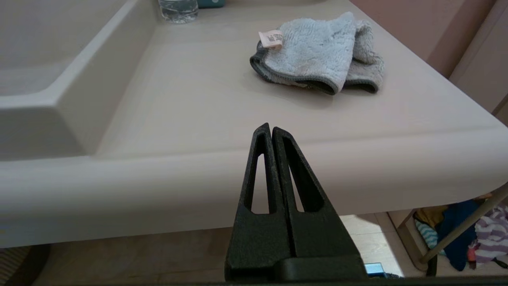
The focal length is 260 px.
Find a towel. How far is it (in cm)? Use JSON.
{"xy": [325, 60], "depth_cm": 25.8}
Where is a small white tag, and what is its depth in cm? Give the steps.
Position in the image: (270, 37)
Edge pixels: (260, 39), (282, 39)
Size in the image = 282 - 260 = 22 px
Actual size: about 2.4 cm
Distance from the camera = focal length * actual size / size in the image = 260 * 2.4 / 22 = 28.4 cm
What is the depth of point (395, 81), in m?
0.297
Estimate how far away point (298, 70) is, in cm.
26.3
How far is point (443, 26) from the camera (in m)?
0.597
